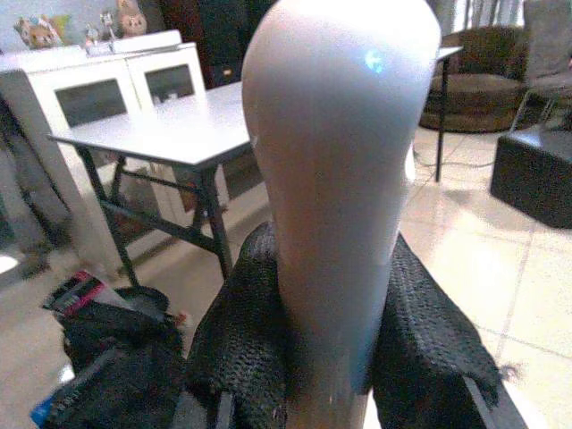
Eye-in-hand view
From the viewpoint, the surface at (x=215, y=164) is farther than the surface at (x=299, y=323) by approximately 610 millimetres.
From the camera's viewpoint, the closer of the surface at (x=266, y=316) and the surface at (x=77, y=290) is the surface at (x=266, y=316).
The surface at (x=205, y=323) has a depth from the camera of 71 millimetres.
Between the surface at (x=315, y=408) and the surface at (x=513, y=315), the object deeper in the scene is the surface at (x=513, y=315).
